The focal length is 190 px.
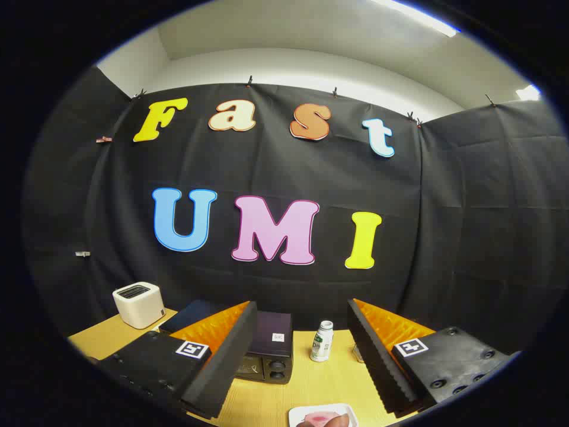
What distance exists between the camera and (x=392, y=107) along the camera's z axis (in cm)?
92.1

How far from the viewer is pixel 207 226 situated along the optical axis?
2.634 ft

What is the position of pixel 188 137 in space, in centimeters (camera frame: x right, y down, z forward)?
(-48.6, -43.2, 81.0)

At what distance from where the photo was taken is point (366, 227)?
2.776ft

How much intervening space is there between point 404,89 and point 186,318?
190.7cm

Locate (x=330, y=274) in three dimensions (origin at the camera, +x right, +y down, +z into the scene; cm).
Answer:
(20.4, 31.5, 82.1)

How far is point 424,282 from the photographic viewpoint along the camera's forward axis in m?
0.761

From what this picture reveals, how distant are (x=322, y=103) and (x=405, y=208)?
0.780 meters

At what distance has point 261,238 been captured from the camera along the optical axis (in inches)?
32.02

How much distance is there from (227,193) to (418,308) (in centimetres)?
117.6

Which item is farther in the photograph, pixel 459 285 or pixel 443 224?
pixel 443 224

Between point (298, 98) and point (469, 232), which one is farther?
point (298, 98)

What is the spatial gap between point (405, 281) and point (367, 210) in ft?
1.694

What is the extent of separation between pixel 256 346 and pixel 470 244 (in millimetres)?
984

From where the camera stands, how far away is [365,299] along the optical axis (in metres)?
0.822

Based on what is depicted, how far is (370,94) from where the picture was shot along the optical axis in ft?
3.004

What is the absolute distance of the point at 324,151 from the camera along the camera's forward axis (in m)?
0.855

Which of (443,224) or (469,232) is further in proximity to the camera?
(443,224)

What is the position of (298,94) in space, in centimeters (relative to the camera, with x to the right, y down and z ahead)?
(5.4, -73.8, 86.1)

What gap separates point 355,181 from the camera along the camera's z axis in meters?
0.857

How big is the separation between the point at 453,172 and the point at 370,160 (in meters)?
0.485
